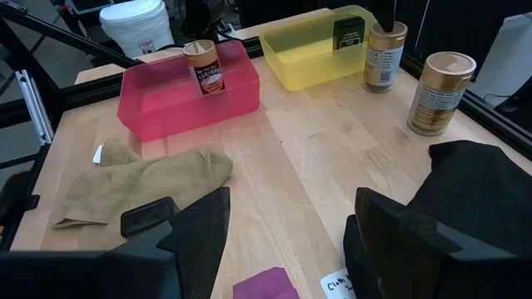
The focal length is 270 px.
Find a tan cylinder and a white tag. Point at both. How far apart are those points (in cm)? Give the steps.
Tan cylinder: pixel (450, 67), depth ≈ 35.3 cm
White tag: pixel (337, 286), depth ≈ 29.0 cm
Gap across the image ≈ 30.5 cm
Depth gap = 35.3 − 29.0 = 6.3 cm
Distance = √(gap across the image² + depth gap²) = √(30.5² + 6.3²) = 31.1 cm
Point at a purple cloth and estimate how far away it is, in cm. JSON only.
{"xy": [268, 286], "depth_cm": 27.9}
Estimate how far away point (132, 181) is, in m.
0.393
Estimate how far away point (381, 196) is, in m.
0.095
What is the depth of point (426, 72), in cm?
36.7
